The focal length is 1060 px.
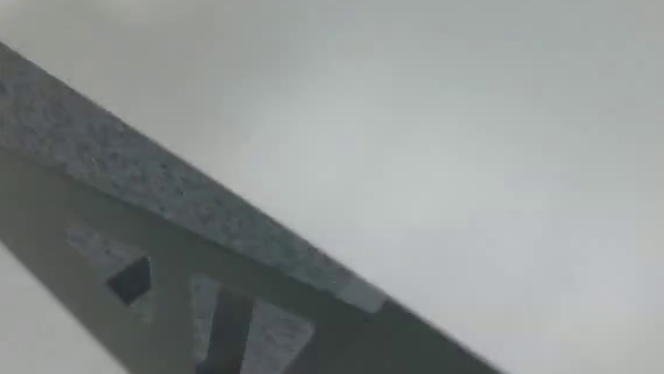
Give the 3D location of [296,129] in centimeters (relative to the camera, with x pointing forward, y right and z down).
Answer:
(31.4, -1.0, -1.7)

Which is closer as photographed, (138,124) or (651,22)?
(651,22)

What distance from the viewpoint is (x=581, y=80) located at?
9.64 inches

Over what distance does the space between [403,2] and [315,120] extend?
0.050m

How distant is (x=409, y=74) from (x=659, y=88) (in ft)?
0.237

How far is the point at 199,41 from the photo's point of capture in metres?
0.331

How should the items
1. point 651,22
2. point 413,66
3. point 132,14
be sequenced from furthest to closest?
point 132,14, point 413,66, point 651,22

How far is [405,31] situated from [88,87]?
140 mm

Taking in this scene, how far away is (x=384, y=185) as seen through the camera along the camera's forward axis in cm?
29.7

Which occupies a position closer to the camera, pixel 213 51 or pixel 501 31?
pixel 501 31

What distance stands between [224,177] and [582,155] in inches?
5.07

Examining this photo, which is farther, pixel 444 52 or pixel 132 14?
pixel 132 14

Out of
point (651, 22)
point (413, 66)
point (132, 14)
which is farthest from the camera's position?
point (132, 14)

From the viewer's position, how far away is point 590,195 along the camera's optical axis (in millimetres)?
254

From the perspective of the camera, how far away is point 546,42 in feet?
0.815

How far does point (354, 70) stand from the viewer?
29.3 cm

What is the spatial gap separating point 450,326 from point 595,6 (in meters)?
0.106

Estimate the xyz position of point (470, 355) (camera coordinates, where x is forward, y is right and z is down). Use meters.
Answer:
(0.300, 0.039, 0.048)

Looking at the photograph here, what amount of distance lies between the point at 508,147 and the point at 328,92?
6.1cm

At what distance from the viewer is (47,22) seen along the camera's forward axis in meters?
0.378

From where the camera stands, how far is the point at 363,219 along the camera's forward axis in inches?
12.08

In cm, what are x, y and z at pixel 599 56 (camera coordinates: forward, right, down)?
(24.0, 6.2, -3.0)

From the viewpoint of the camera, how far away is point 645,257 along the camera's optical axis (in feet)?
0.815
